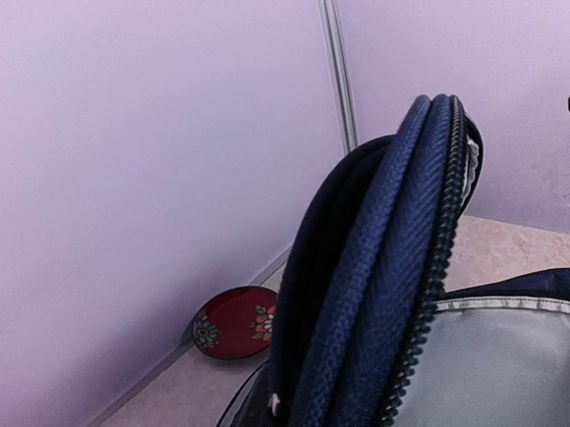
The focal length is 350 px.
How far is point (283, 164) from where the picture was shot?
680mm

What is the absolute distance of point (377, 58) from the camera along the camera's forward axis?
701 mm

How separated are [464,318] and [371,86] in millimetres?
615

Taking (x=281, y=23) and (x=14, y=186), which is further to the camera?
(x=281, y=23)

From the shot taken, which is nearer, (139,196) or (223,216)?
(139,196)

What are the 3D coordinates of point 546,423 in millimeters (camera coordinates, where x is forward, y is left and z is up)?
(160, -179, -148)

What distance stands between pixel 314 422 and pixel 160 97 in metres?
0.483

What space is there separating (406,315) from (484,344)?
260 millimetres

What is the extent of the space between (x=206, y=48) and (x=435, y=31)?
45.0 cm

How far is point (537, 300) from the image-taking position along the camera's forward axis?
9.53 inches

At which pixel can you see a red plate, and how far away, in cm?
(237,321), 54.4 cm

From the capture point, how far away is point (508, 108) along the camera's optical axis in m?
0.570

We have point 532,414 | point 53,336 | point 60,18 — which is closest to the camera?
point 532,414

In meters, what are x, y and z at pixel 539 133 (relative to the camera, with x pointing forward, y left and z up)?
(0.549, -0.505, 0.159)

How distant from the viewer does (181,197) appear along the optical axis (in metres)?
0.511

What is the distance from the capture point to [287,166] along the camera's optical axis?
69.2cm

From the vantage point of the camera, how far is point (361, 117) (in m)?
0.811

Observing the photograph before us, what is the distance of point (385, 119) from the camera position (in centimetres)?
76.9
